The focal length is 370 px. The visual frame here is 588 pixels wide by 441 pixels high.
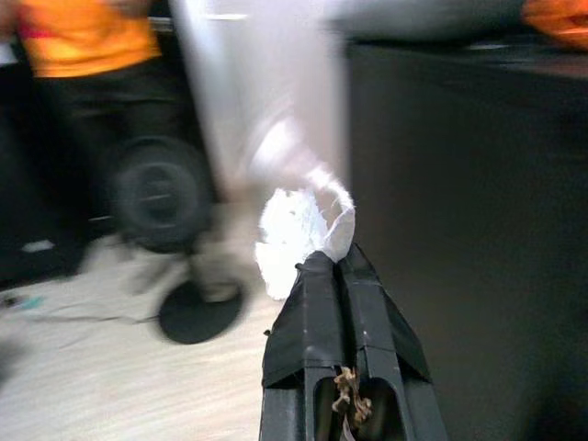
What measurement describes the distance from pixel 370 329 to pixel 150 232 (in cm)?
98.9

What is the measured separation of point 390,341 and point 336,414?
0.052 ft

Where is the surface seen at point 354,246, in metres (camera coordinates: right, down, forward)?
(0.015, 0.008, 0.096)

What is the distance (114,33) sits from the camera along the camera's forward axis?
98.1cm

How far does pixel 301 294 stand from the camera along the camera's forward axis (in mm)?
76

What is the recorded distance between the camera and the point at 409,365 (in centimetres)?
6.6

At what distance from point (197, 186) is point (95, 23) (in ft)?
1.584

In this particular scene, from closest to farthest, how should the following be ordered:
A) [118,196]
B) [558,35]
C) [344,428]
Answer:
[344,428] → [558,35] → [118,196]

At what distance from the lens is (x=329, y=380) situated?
62 millimetres

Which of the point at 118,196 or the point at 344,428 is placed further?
the point at 118,196

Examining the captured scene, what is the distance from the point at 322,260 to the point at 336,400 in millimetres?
33

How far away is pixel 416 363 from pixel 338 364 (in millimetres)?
15

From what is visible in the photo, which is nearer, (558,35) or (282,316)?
(282,316)

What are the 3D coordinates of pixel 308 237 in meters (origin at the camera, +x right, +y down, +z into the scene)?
(0.004, 0.006, 0.104)

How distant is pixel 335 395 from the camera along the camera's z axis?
0.063 m

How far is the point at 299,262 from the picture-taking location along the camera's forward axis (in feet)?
0.357

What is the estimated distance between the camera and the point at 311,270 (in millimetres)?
83

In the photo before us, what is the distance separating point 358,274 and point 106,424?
3.634 ft

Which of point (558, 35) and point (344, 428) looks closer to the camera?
point (344, 428)

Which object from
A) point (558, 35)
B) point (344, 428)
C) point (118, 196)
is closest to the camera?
point (344, 428)

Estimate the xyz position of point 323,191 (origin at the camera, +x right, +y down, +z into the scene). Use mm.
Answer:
(8, -6, 100)

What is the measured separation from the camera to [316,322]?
70 mm

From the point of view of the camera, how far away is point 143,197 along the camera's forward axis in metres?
0.941
